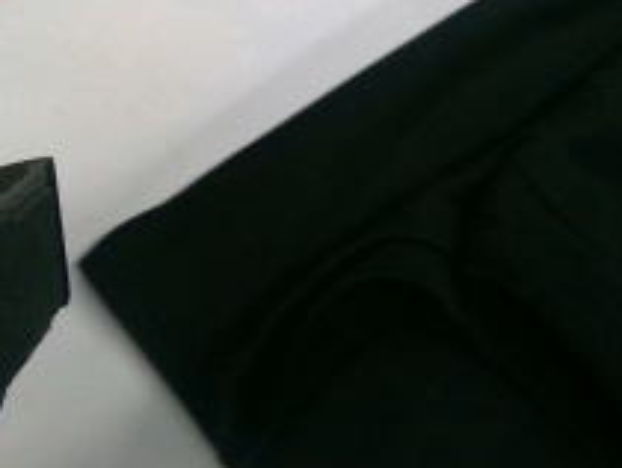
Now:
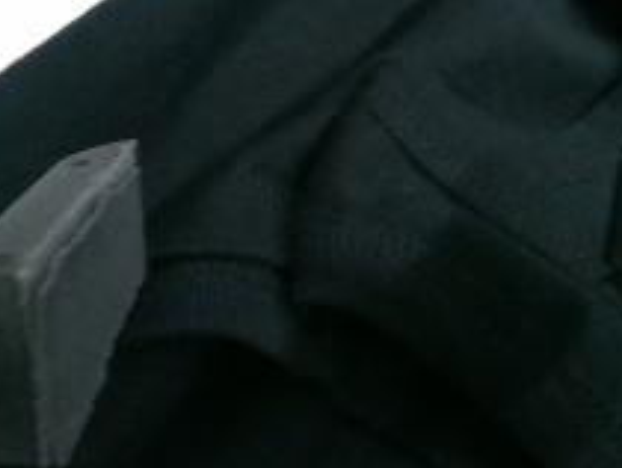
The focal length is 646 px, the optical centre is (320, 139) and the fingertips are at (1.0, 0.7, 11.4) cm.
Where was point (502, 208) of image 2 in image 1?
[601, 235]
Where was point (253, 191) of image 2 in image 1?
[438, 207]
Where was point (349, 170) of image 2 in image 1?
[501, 199]
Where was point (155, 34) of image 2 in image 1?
[378, 105]
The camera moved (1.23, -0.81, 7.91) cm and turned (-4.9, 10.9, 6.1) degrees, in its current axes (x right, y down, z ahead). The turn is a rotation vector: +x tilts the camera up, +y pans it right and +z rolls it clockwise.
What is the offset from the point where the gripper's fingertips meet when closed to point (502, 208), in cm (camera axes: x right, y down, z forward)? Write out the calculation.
In image 1: (601, 235)
Lens distortion: small
With the camera's turn undone = (601, 235) rotated by (4.9, -10.9, -6.1) degrees = (468, 153)
Disparity in y = 153 − 208 = -55 px
Pixels from centre = 153 − 139 = 14 px
Depth = (focal length × move down − pixels from centre × move ahead) ÷ disparity = (646 × (-0.81) − 14 × 7.91) ÷ (-55) = (-523.26 − 110.74) ÷ (-55) = -634 ÷ (-55) = 11.5 cm
Right of the camera = (x − centre x) × depth ÷ focal length = (502 − 320) × 11.5 ÷ 646 = 3.2 cm
Down from the camera = (y − centre y) × depth ÷ focal length = (208 − 139) × 11.5 ÷ 646 = 1.2 cm
Offset = (right, down, depth) − fingertips = (3.2, 1.2, 11.5) − (1.0, 0.7, 11.4) = (2.2, 0.5, 0.1) cm
Between the fingers? maybe
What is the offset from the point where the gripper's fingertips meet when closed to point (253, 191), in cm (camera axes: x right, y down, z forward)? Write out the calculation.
In image 1: (438, 207)
Lens distortion: small
With the camera's turn undone = (438, 207) rotated by (4.9, -10.9, -6.1) degrees = (317, 145)
Disparity in x = 317 − 253 = 64 px
Pixels from centre = 317 − 320 = -3 px
Depth = (focal length × move right − pixels from centre × move ahead) ÷ disparity = (646 × 1.23 − (-3) × 7.91) ÷ 64 = (794.58 − (-23.73)) ÷ 64 = 818.31 ÷ 64 = 12.8 cm
Right of the camera = (x − centre x) × depth ÷ focal length = (253 − 320) × 12.8 ÷ 646 = -1.3 cm
Down from the camera = (y − centre y) × depth ÷ focal length = (191 − 139) × 12.8 ÷ 646 = 1.0 cm
Offset = (right, down, depth) − fingertips = (-1.3, 1.0, 12.8) − (1.0, 0.7, 11.4) = (-2.3, 0.3, 1.4) cm
Between the fingers? maybe
